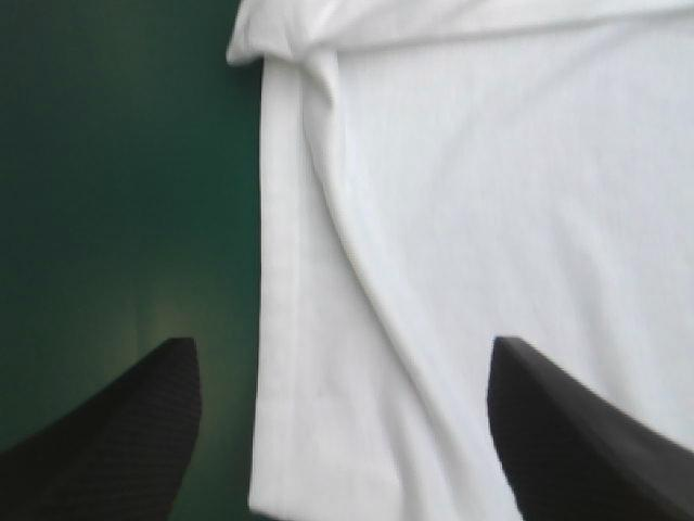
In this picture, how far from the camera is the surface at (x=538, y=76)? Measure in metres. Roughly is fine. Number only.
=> 0.31
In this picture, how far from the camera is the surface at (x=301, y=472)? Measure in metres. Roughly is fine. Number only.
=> 0.29
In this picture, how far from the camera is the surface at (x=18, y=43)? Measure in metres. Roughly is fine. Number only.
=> 0.31
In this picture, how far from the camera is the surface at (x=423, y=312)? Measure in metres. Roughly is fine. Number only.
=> 0.30
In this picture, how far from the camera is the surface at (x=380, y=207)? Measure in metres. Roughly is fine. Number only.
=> 0.30
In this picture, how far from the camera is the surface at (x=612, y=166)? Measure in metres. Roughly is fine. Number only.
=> 0.30
